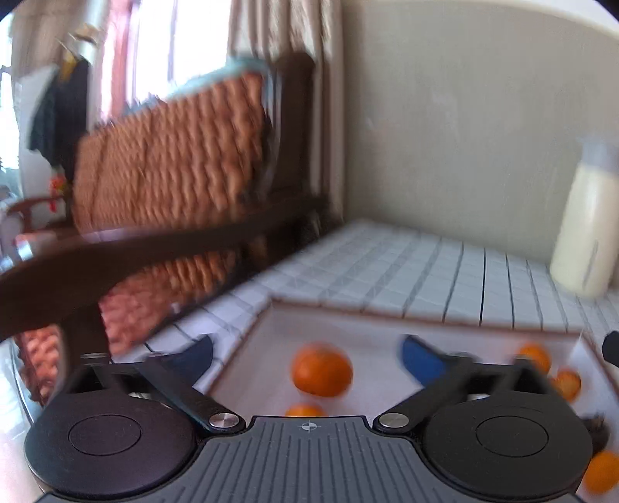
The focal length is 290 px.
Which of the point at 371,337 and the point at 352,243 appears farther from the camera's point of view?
the point at 352,243

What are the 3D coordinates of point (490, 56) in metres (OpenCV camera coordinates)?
(0.369, -0.432, 0.383)

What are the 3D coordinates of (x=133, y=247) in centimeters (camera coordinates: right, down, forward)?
(-19.3, -2.3, 27.4)

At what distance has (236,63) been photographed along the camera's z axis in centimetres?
57.6

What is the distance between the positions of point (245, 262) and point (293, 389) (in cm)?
38.7

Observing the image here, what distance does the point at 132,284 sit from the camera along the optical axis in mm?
676

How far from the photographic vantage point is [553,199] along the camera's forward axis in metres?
0.419

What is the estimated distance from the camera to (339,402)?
207mm

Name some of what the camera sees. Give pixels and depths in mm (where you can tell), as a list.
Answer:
- shallow tray (387, 314): 244 mm
- cream jug (586, 236)
- checked tabletop (425, 267): 439 mm
- large orange (322, 370): 195 mm
- smaller orange (305, 410): 171 mm

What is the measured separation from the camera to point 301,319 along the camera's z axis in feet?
0.839

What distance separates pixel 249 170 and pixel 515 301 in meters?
0.524

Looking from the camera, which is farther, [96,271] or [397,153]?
[397,153]

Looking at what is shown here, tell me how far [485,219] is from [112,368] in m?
0.641

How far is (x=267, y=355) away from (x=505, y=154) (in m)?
0.568

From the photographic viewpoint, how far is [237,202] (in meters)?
0.510

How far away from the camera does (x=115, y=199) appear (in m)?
0.889

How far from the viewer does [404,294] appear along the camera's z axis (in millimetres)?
363

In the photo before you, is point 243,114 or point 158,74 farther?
point 158,74
